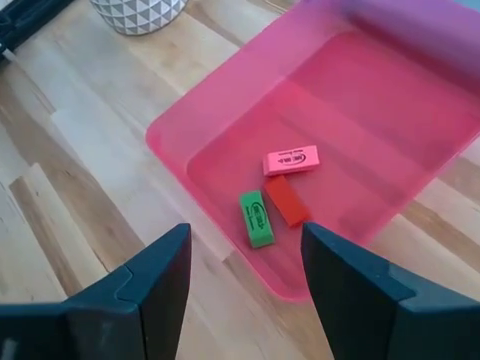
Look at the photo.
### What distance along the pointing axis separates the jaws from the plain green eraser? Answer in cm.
roughly 16.9 cm

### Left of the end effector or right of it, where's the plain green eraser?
right

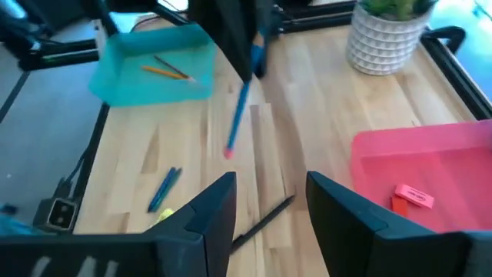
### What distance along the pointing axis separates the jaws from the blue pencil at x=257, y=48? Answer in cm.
roughly 10.5 cm

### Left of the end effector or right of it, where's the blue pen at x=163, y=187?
left

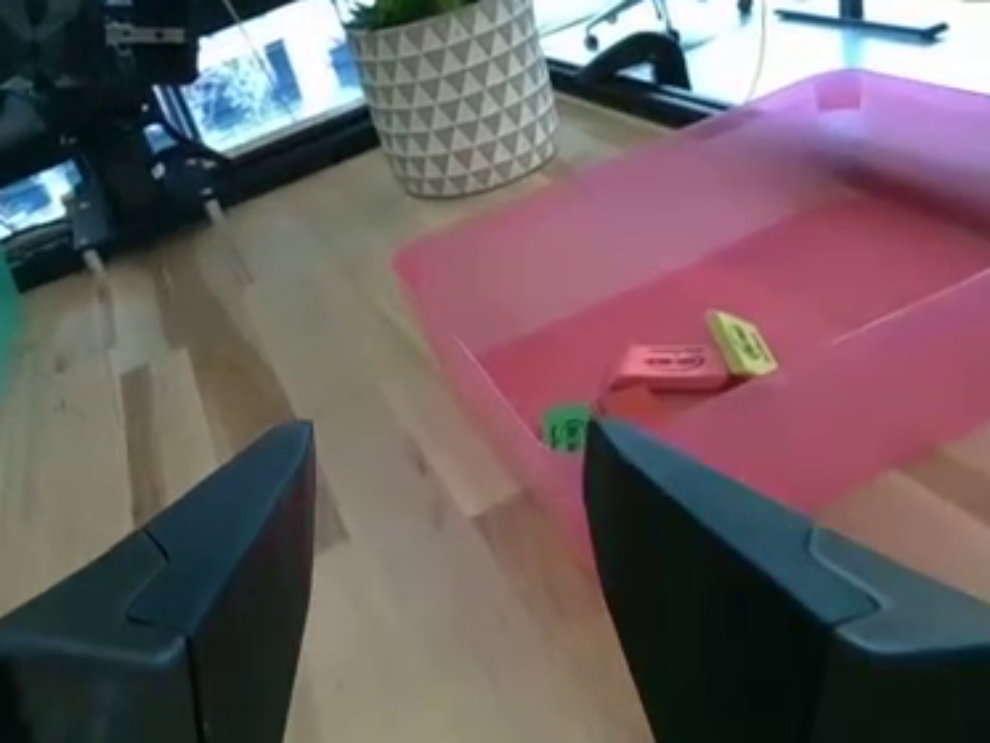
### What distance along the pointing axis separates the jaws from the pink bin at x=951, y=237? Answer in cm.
roughly 28.9 cm

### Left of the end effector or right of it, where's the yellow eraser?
right

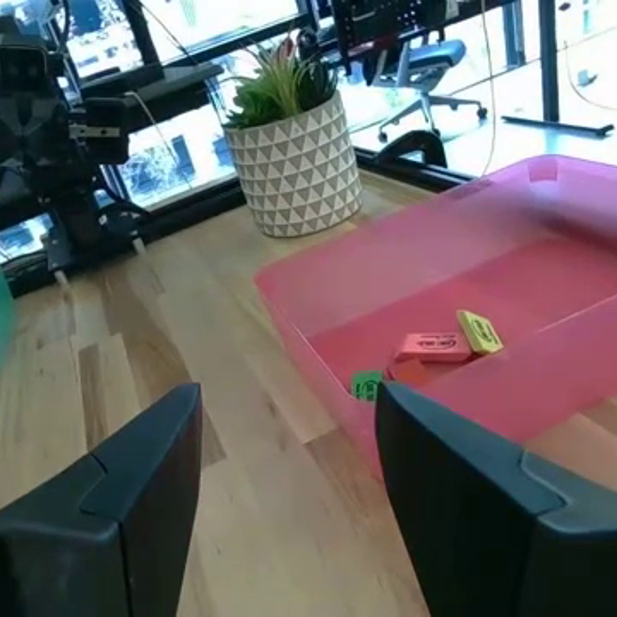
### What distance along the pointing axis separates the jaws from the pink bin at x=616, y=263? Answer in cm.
roughly 28.6 cm

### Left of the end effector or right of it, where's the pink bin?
right

